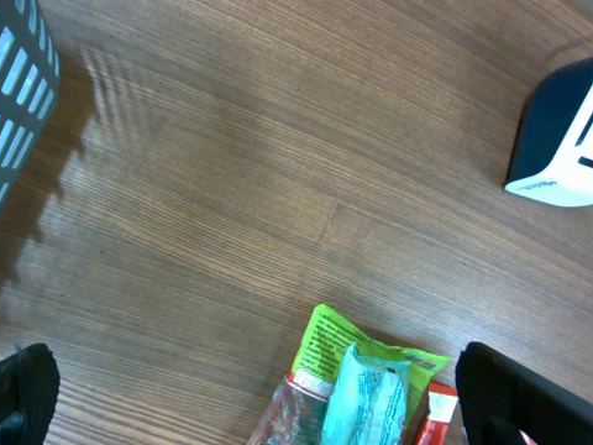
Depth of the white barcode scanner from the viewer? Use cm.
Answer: 32.3 centimetres
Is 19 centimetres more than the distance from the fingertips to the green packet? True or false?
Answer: False
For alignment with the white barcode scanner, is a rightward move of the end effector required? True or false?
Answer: True
